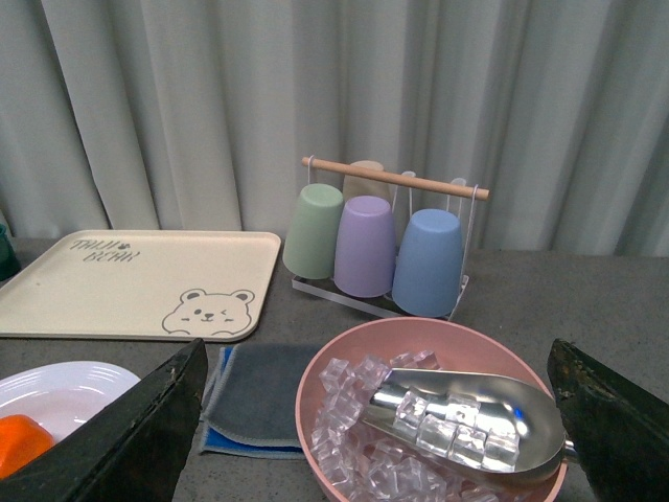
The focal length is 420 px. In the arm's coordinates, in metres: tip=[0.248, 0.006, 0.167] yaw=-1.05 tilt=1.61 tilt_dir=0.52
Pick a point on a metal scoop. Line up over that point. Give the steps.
Metal scoop: at (470, 413)
Going straight down, the gripper lands: below the picture
Error right in the picture: about 0.092 m
Error up in the picture: about 0.149 m
Picture right, in the arm's axes = (cos(yaw), sin(yaw)) = (cos(-1.05), sin(-1.05)) = (0.498, -0.867)
Picture up, in the arm's axes = (-sin(yaw), cos(yaw)) = (0.867, 0.498)
Move = error right * picture right + error up * picture up = 0.092 * (0.498, -0.867) + 0.149 * (0.867, 0.498) = (0.175, -0.006) m
New position = tip + move = (0.248, 0.006) + (0.175, -0.006) = (0.423, 0.000) m
Length of the move = sqrt(0.175^2 + (-0.006)^2) = 0.175 m
Already lined up (within 0.02 m)? 0.175 >= 0.02, so no
